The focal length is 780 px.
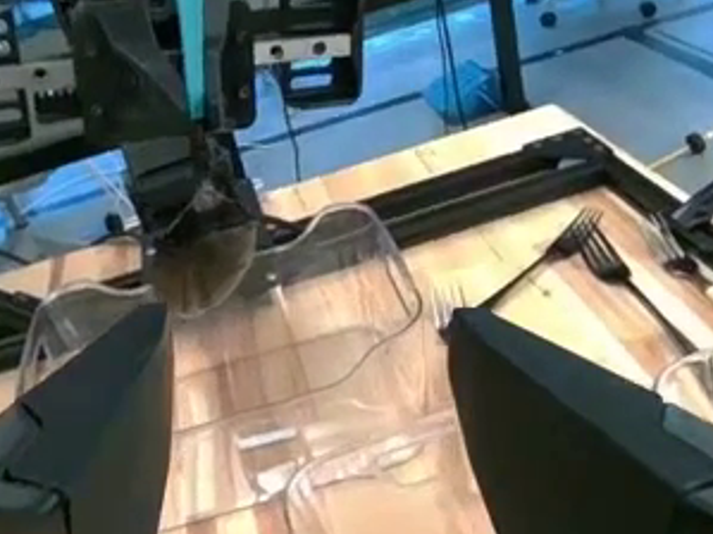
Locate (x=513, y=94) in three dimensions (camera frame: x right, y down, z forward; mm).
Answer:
(550, -617, 2786)

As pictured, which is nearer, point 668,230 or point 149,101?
point 149,101

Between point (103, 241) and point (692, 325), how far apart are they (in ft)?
1.919

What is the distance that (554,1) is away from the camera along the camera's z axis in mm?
3528

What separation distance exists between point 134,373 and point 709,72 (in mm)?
3074

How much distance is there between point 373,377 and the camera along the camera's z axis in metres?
0.573

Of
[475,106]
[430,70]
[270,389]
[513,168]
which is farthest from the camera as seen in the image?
[430,70]

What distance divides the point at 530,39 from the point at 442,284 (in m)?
3.001

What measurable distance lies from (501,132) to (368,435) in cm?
42.9

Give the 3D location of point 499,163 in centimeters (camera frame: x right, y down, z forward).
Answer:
(13.5, -10.1, 76.2)

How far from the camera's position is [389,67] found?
3351 millimetres

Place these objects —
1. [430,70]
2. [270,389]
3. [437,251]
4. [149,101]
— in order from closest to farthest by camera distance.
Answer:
[149,101] < [270,389] < [437,251] < [430,70]

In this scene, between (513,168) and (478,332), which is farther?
(513,168)

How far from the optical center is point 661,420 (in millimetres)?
77

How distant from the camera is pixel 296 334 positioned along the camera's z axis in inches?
24.92

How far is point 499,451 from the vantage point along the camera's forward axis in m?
0.095

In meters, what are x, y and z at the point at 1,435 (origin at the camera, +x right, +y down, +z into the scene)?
(-0.031, 0.015, 0.065)

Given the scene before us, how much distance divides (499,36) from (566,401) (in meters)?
2.763

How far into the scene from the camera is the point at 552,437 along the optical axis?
0.082 meters

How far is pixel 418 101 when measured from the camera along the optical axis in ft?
9.922

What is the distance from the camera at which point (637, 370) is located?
1.762 feet

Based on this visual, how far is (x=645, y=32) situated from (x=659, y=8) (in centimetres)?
23.3

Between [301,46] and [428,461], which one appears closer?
[301,46]
